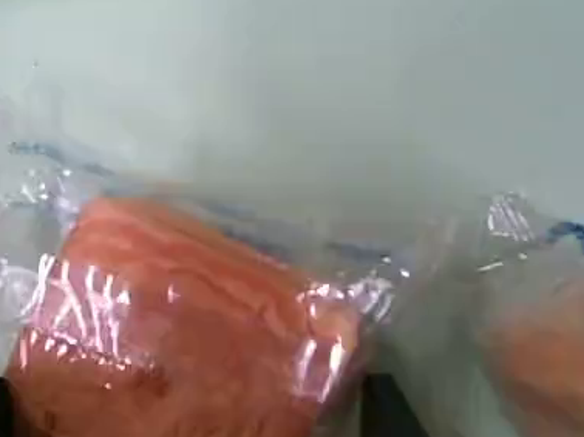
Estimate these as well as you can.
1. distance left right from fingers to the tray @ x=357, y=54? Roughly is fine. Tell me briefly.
Best guess: 2 inches right.
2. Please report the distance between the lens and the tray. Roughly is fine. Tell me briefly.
7 inches, roughly.
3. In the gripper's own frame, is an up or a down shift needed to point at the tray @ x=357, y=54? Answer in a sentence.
It's up.
